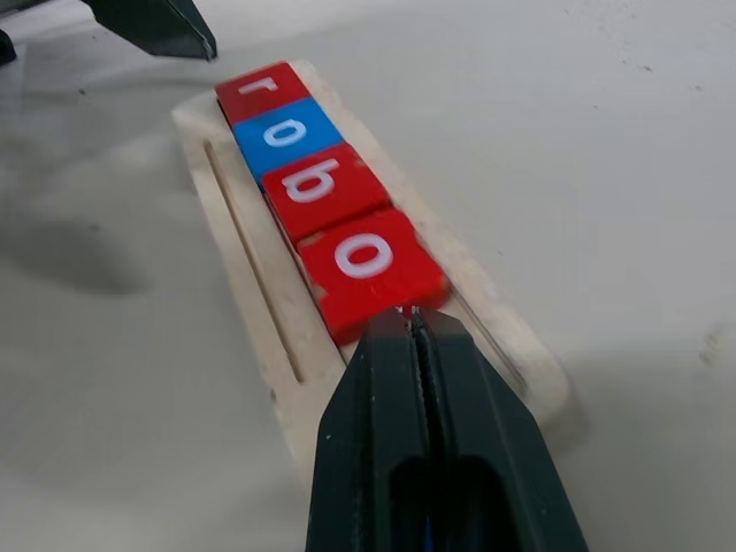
The depth of the tray at column 231, row 231 is 0.13 m.
The depth of the surface at column 135, row 308 is 0.13 m.
The depth of the surface at column 173, row 468 is 0.10 m.
The depth of the surface at column 671, row 453 is 0.08 m.
